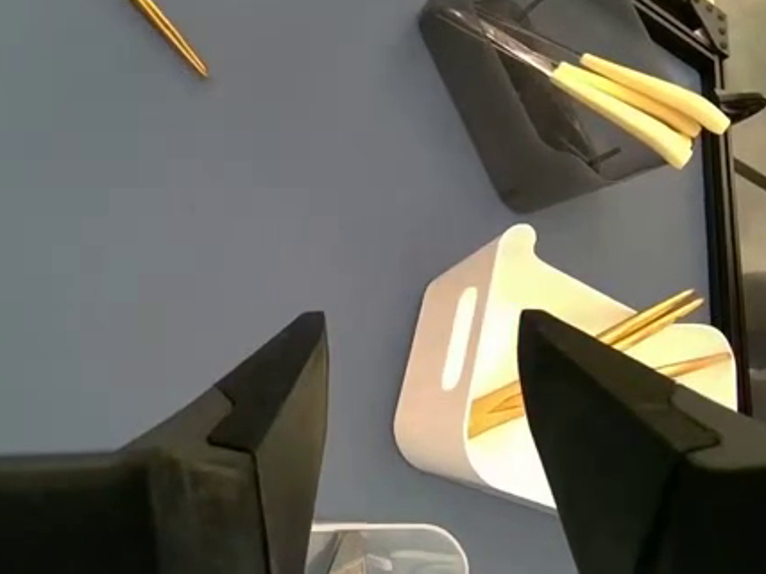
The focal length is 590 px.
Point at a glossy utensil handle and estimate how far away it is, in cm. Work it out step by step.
Position in the image: (675, 97)
Opposite edges: (587, 54), (729, 126)
Apparent span = √((729 - 587)² + (126 - 54)²) = 159 px
True span ≈ 10.9 cm
Depth = focal length × true span / apparent span = 590 × 10.9 / 159 = 40.4 cm
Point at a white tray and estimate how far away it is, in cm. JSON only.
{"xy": [464, 324], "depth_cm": 30.9}
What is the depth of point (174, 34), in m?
0.340
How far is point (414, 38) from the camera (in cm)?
43.9
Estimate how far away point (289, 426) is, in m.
0.076
